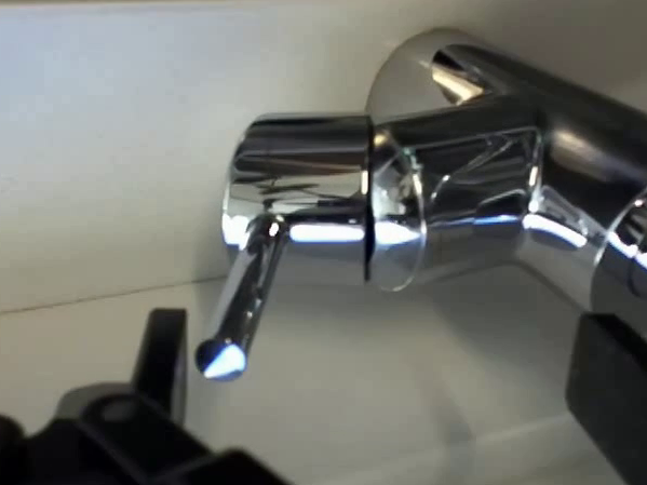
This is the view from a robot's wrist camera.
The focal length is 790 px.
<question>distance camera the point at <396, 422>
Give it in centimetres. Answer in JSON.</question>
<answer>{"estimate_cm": 23.1}</answer>
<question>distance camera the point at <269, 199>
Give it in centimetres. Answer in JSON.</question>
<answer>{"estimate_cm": 19.8}</answer>
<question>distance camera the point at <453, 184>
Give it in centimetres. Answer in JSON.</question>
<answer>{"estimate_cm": 20.8}</answer>
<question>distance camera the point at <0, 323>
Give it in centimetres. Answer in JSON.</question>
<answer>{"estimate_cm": 24.2}</answer>
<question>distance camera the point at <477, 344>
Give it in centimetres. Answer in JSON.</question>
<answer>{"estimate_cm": 27.0}</answer>
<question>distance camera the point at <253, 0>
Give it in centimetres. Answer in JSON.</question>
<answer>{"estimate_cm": 23.9}</answer>
